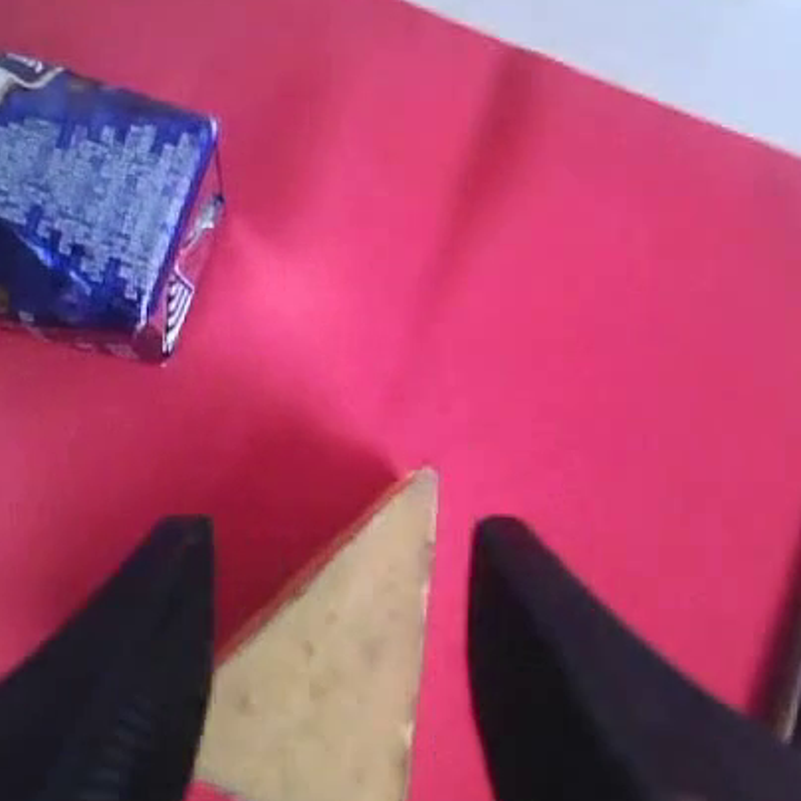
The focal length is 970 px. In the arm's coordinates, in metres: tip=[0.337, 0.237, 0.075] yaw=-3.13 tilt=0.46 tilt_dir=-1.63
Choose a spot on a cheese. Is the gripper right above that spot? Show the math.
Cheese: at (320, 692)
Where the gripper would land: (319, 513)
Error right in the picture ≈ 0.000 m
Error up in the picture ≈ -0.027 m
Picture right, in the arm's axes = (cos(yaw), sin(yaw)) = (cos(-3.13), sin(-3.13)) = (-1.000, -0.012)
Picture up, in the arm's axes = (-sin(yaw), cos(yaw)) = (0.012, -1.000)
Move = error right × picture right + error up × picture up = 0.000 × (-1.000, -0.012) + (-0.027) × (0.012, -1.000) = (0.000, 0.027) m
Goal = tip + move = (0.337, 0.237) + (0.000, 0.027) = (0.337, 0.264) m
Distance to move = √(0.000² + 0.027²) = 0.027 m
Lined up (within 0.02 m)? 0.027 ≥ 0.02, so no
